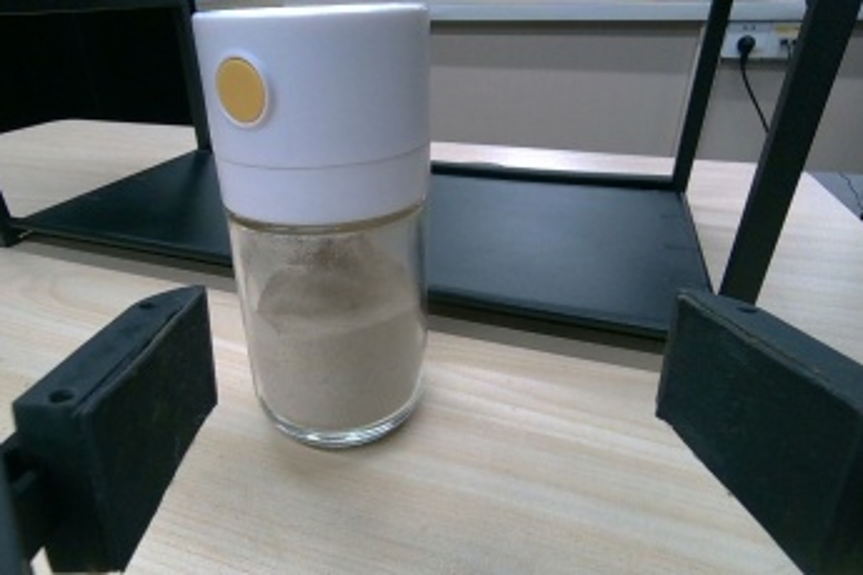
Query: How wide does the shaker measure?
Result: 5.1 cm
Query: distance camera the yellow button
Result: 11.5 cm
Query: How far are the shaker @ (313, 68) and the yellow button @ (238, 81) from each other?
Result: 1.7 cm
